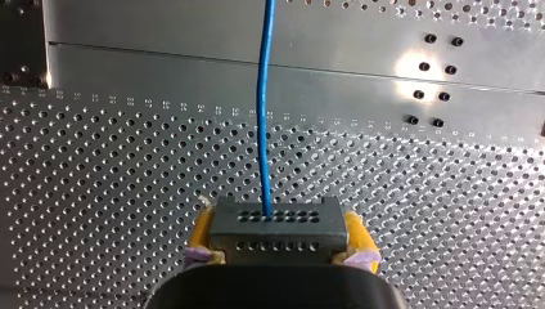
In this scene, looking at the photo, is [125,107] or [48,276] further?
[48,276]

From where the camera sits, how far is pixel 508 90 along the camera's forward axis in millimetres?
443

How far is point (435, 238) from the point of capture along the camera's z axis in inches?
19.70

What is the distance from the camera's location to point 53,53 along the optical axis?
42.6 centimetres

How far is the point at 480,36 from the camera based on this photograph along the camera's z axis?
424 millimetres

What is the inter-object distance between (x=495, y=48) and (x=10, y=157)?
571 millimetres

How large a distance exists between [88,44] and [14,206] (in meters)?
0.225

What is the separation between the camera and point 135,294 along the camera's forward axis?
522mm

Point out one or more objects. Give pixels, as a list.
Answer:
- dark grey connector [275, 225]
- blue cable [265, 95]

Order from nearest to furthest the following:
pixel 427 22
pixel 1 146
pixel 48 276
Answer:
pixel 427 22 < pixel 1 146 < pixel 48 276

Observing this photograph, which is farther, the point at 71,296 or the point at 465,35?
the point at 71,296

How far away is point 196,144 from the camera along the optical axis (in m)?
0.459

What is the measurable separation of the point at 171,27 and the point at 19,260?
1.182 ft

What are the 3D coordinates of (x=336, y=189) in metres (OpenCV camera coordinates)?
(0.077, 0.030, 0.479)

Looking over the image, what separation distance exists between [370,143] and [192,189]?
0.735ft

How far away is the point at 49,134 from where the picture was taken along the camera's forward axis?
1.488ft

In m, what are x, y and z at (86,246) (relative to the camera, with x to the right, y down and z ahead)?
(-0.240, 0.104, 0.499)

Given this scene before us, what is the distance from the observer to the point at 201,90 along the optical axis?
44.0 cm
